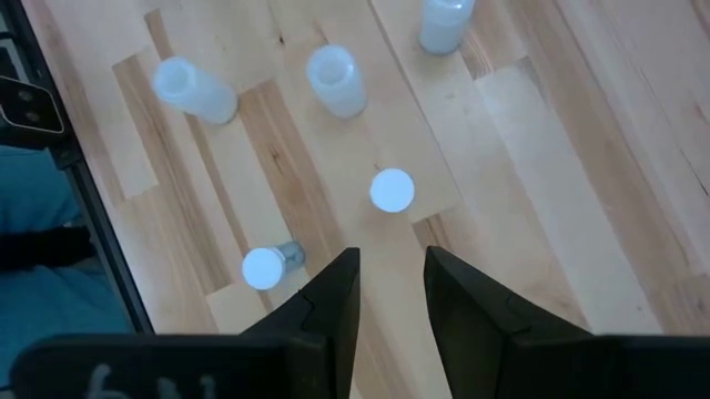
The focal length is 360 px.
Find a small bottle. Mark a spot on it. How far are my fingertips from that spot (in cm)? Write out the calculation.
Where the fingertips would meet: pixel (393, 266), depth ≈ 10.9 cm
Small bottle: pixel (185, 87), depth ≈ 23.6 cm
Forward = object depth - fingertip depth = 23.6 - 10.9 = 12.7 cm
Right of the fingertips ≈ -12.4 cm
Down from the fingertips ≈ -9.7 cm
Distance = √(forward² + right² + down²) = √(12.7² + (-12.4)² + (-9.7)²) = 20.2 cm
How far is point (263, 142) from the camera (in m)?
0.292
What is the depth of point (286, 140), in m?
0.289
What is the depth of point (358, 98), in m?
0.258
